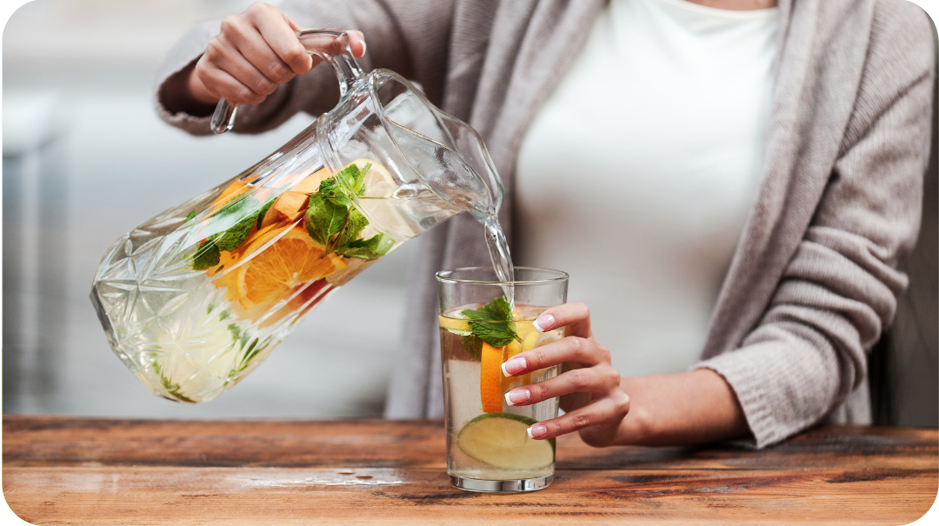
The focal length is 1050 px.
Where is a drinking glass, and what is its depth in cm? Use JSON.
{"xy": [483, 380], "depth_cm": 63.6}
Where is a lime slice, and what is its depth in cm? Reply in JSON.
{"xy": [505, 442], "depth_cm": 64.7}
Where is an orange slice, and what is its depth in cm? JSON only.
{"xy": [282, 266], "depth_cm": 64.0}
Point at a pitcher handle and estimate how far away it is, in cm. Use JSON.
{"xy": [314, 46], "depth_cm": 68.7}
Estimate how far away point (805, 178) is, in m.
0.904
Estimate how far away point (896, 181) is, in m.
0.906
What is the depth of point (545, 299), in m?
0.650
